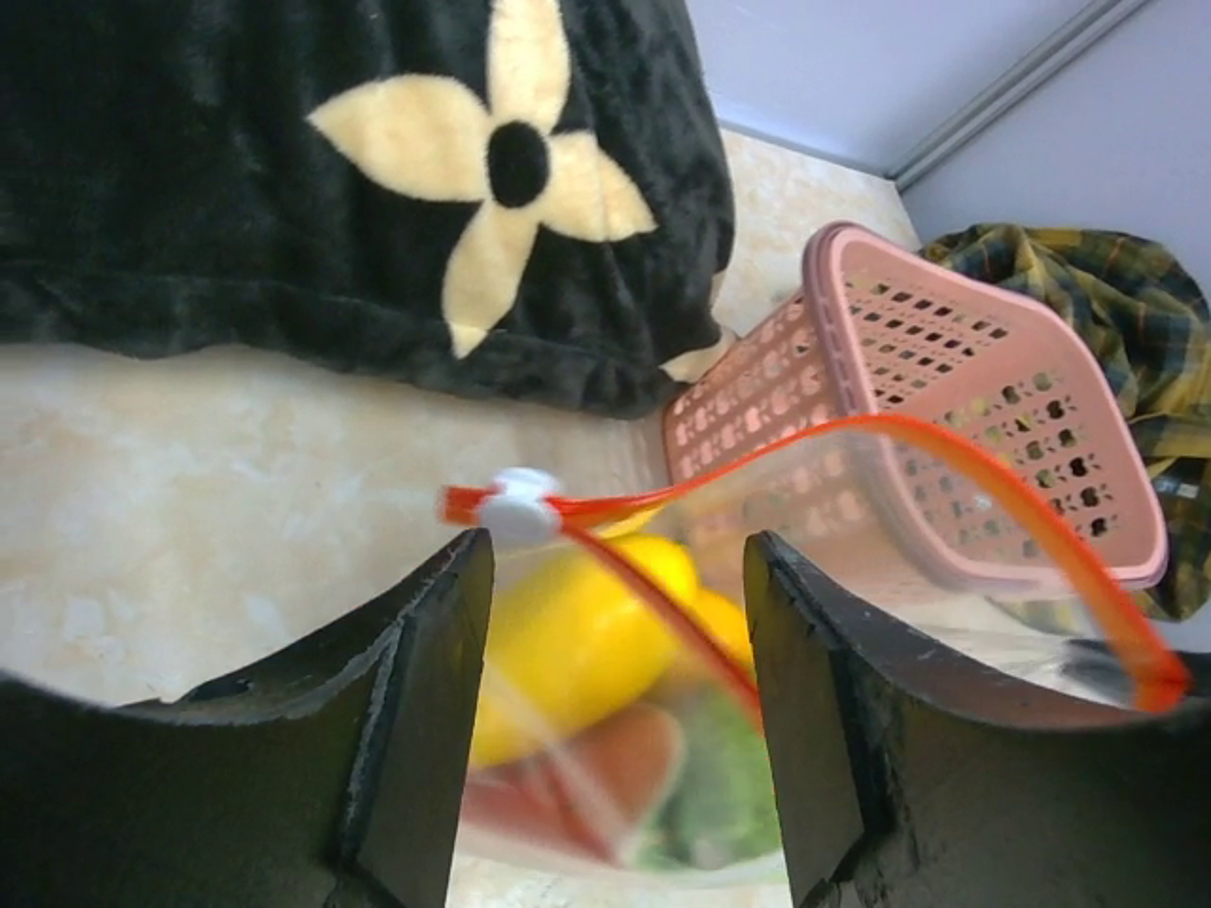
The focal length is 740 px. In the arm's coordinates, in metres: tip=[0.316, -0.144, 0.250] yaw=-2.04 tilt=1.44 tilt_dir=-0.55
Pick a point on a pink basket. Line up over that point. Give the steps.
Pink basket: pixel (884, 331)
Going straight down, the gripper lands at: (346, 735)
Gap right in the image ≈ 0.274 m
Gap up in the image ≈ 0.268 m
Image right, in the arm's axes = (cos(yaw), sin(yaw)) = (cos(-2.04), sin(-2.04)) = (-0.452, -0.892)
Image up, in the arm's axes = (-sin(yaw), cos(yaw)) = (0.892, -0.452)
Move = gap right × image right + gap up × image up = 0.274 × (-0.452, -0.892) + 0.268 × (0.892, -0.452) = (0.115, -0.366) m
Target = tip + move = (0.316, -0.144) + (0.115, -0.366) = (0.431, -0.510) m
Distance to move = √(0.115² + (-0.366)²) = 0.384 m
Already lined up (within 0.02 m)? 0.384 ≥ 0.02, so no
